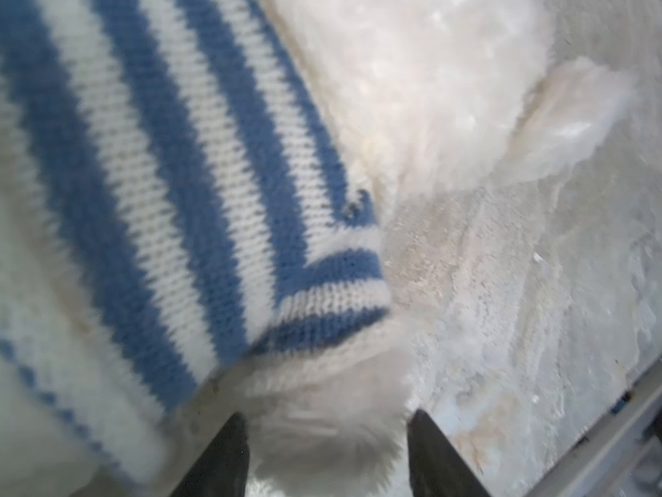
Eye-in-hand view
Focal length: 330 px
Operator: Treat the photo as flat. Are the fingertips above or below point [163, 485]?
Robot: above
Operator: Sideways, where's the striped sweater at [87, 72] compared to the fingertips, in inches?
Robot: 1.5in to the left
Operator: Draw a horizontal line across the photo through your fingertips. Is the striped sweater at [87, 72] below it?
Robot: no
